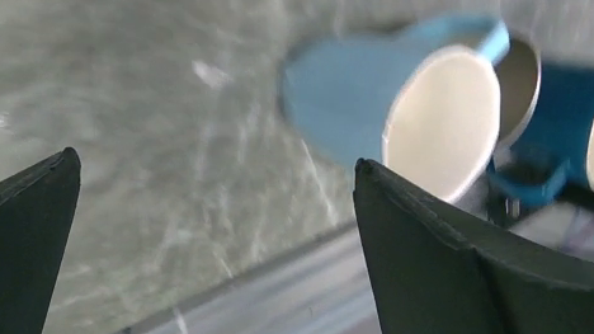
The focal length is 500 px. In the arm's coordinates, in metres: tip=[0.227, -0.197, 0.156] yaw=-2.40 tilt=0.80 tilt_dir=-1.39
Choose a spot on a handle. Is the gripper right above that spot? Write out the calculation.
Handle: pixel (534, 196)
Where the gripper would land: (101, 86)
Gap right in the picture ≈ 0.259 m
Gap up in the picture ≈ -0.077 m
Picture right, in the arm's axes = (cos(yaw), sin(yaw)) = (cos(-2.40), sin(-2.40)) = (-0.737, -0.675)
Picture up, in the arm's axes = (-sin(yaw), cos(yaw)) = (0.675, -0.737)
Move = gap right · picture right + gap up · picture up = 0.259 · (-0.737, -0.675) + (-0.077) · (0.675, -0.737) = (-0.243, -0.118) m
New position = tip + move = (0.227, -0.197) + (-0.243, -0.118) = (-0.016, -0.315) m
Length of the move = √((-0.243)² + (-0.118)²) = 0.270 m
Lined up (within 0.02 m)? 0.270 ≥ 0.02, so no
